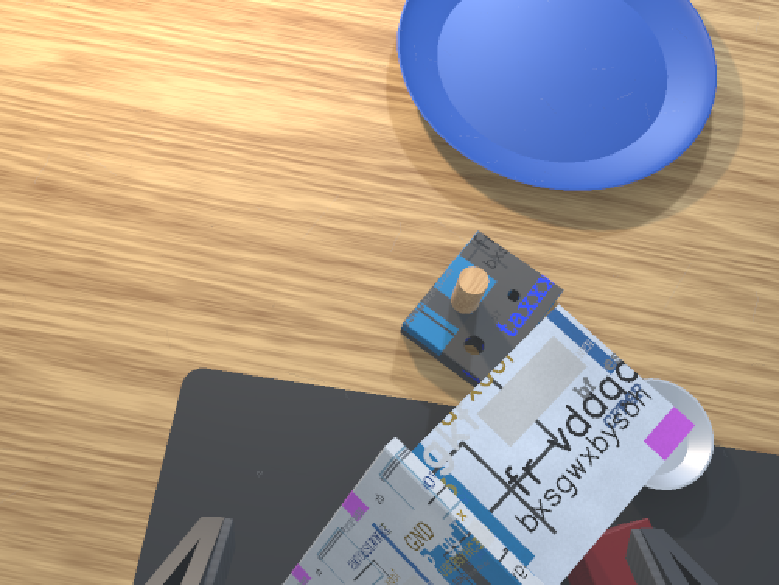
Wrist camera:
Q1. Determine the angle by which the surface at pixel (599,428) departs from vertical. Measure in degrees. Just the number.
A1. 90

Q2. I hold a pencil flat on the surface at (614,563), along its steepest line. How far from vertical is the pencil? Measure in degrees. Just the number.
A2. 90

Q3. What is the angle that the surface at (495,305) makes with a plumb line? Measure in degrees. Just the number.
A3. 90

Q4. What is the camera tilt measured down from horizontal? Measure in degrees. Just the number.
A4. 67

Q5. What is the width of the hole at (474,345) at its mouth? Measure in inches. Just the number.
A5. 0.5

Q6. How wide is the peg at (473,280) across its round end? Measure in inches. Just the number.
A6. 0.7

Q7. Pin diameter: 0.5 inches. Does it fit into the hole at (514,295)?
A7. No.

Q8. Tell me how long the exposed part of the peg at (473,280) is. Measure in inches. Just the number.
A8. 1.2

